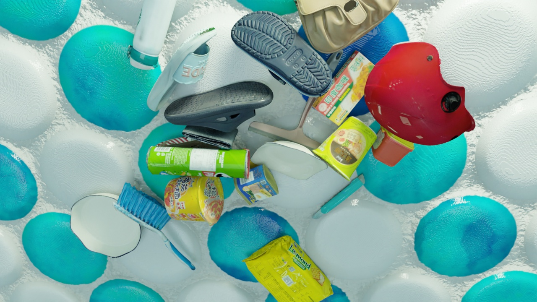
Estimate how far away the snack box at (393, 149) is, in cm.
90.5
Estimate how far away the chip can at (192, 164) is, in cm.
91.3
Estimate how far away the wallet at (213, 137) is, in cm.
92.7
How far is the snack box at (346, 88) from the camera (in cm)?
87.4
